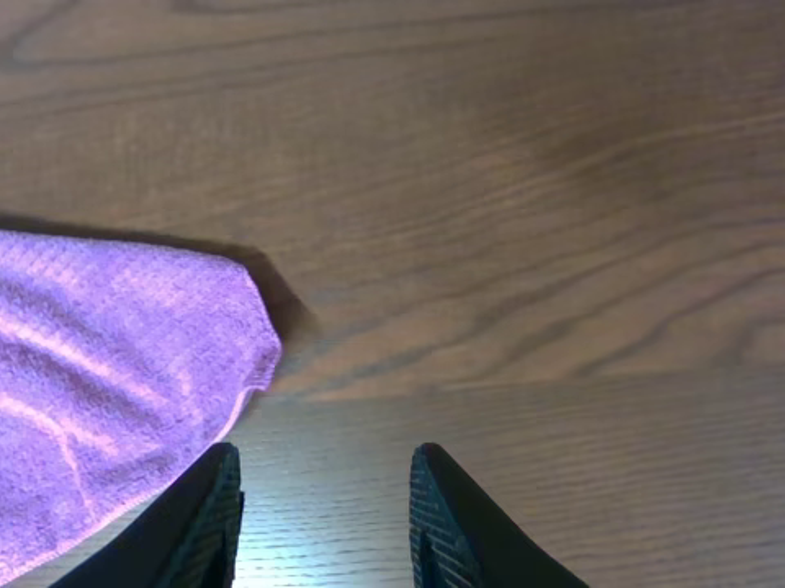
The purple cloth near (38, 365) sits 26 cm from the gripper's fingertips.
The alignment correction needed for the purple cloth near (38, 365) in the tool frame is 16 cm left and 9 cm down.
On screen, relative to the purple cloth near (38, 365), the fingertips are lower.
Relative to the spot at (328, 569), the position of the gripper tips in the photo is higher.
